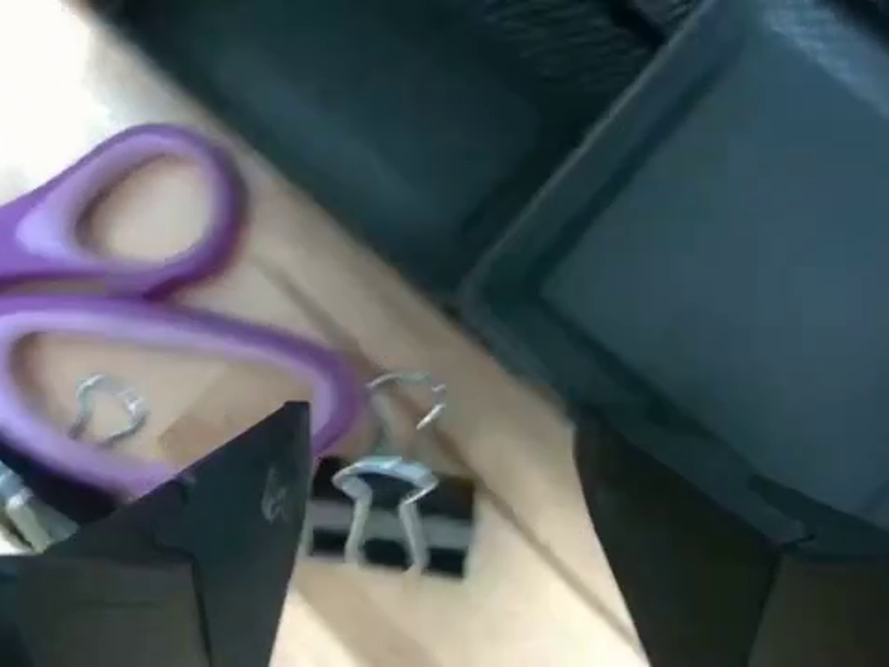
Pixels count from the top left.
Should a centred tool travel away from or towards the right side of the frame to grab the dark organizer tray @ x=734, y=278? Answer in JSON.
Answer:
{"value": "towards"}
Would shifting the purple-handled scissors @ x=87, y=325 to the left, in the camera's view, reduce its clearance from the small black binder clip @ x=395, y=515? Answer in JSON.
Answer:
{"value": "no"}
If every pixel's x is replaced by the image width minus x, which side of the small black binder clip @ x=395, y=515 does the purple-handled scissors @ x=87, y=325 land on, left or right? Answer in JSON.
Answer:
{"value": "right"}
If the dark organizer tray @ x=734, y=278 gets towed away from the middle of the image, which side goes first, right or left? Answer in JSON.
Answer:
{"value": "right"}
